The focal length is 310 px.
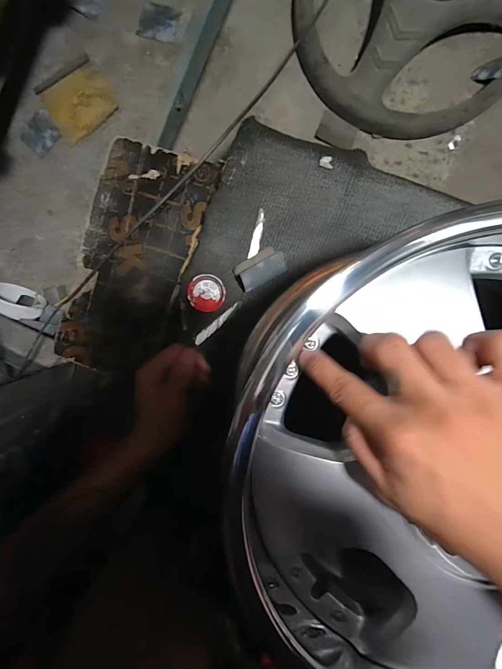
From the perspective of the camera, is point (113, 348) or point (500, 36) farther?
point (500, 36)

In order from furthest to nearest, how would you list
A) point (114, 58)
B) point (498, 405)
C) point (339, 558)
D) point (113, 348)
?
point (114, 58) → point (113, 348) → point (339, 558) → point (498, 405)

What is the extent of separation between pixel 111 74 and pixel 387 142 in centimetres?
51.5

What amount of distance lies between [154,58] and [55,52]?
0.584ft

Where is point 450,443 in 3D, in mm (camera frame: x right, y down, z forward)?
(98, 53, 166)

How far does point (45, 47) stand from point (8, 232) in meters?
0.339

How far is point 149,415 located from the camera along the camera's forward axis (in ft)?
1.056

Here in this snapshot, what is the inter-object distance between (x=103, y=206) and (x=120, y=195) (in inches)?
1.06

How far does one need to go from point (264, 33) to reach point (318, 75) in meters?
0.132

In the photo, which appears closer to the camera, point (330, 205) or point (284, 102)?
point (330, 205)

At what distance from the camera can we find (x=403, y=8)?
48.0 cm

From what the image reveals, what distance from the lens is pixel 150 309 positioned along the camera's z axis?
0.405m

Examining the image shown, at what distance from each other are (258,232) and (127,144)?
8.23 inches

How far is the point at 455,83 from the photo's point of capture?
56.8cm

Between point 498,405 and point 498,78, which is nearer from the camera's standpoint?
point 498,405

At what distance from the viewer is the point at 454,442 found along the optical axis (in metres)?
0.166

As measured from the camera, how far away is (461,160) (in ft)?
1.910

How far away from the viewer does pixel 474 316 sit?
9.38 inches

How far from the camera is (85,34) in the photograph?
527mm

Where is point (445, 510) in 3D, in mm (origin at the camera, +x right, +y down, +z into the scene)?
(98, 89, 171)

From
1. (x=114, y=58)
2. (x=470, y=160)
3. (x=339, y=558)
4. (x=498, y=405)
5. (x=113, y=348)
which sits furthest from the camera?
(x=470, y=160)

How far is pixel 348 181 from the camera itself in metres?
0.388

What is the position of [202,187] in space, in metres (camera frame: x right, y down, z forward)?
(-0.064, -0.191, 0.395)
